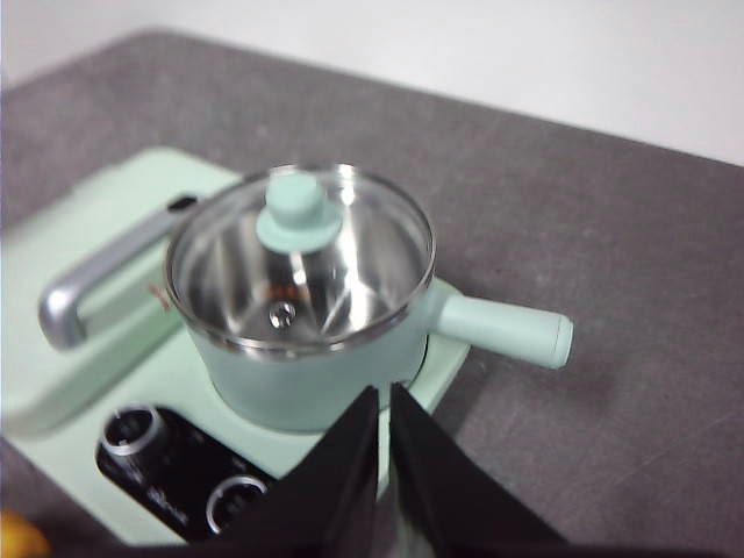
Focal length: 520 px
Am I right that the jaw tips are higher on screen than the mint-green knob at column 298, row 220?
No.
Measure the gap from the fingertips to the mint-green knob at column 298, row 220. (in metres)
Approx. 0.181m.
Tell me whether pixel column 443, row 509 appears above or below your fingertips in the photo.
Below.
